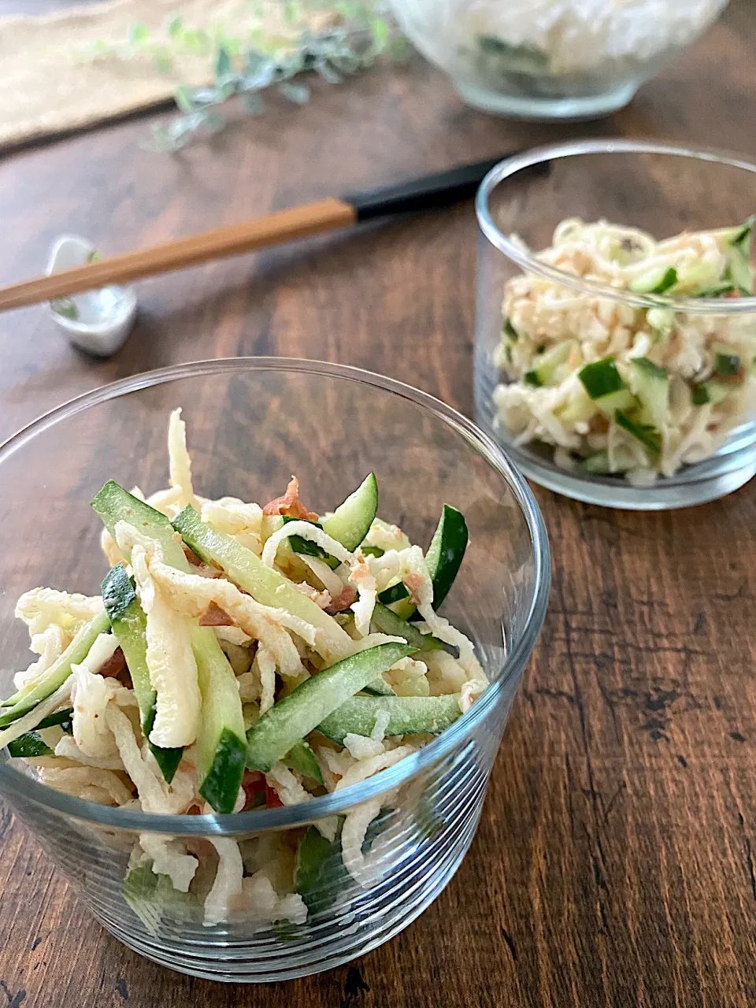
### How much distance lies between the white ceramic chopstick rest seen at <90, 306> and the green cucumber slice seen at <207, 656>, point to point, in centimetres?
17.4

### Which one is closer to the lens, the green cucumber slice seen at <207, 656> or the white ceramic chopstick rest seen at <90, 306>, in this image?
green cucumber slice

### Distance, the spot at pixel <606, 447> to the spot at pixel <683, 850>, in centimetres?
10.0

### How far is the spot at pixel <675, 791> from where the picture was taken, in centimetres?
23.6

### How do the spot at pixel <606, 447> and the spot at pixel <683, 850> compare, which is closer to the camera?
spot at pixel <683, 850>

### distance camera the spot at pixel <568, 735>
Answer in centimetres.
24.4

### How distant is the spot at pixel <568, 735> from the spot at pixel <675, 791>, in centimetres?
2.1

